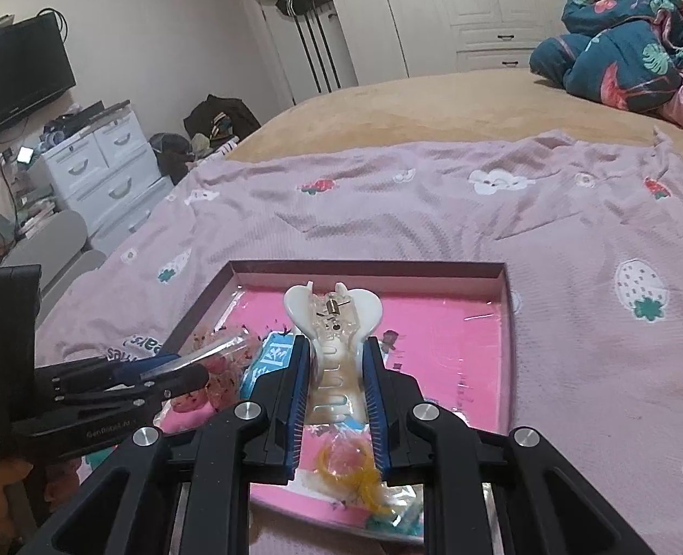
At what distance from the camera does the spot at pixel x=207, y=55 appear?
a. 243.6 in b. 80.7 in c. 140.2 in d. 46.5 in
b.
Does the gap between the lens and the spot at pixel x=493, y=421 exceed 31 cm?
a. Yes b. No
b.
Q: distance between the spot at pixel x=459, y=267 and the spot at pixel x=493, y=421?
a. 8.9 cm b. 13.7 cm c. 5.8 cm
b.
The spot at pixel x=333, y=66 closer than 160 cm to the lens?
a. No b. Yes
a.
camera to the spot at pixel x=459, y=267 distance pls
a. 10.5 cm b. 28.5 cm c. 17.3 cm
b.
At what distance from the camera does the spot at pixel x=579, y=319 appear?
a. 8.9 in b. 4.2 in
a.
